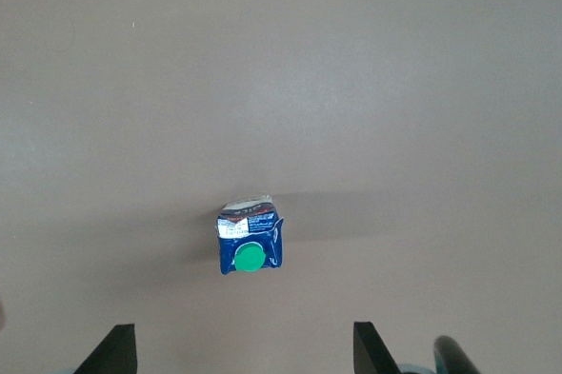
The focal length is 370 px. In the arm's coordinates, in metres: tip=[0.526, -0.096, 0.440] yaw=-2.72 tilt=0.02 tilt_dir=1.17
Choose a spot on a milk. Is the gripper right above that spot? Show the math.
Milk: at (249, 243)
Where the gripper would land: (260, 220)
Gap right in the picture ≈ -0.013 m
Gap up in the picture ≈ -0.025 m
Picture right, in the arm's axes = (cos(yaw), sin(yaw)) = (cos(-2.72), sin(-2.72)) = (-0.912, -0.409)
Picture up, in the arm's axes = (-sin(yaw), cos(yaw)) = (0.409, -0.912)
Move = gap right × picture right + gap up × picture up = -0.013 × (-0.912, -0.409) + (-0.025) × (0.409, -0.912) = (0.002, 0.028) m
Goal = tip + move = (0.526, -0.096) + (0.002, 0.028) = (0.528, -0.068) m
Distance to move = √(0.002² + 0.028²) = 0.028 m
Lined up (within 0.02 m)? 0.028 ≥ 0.02, so no
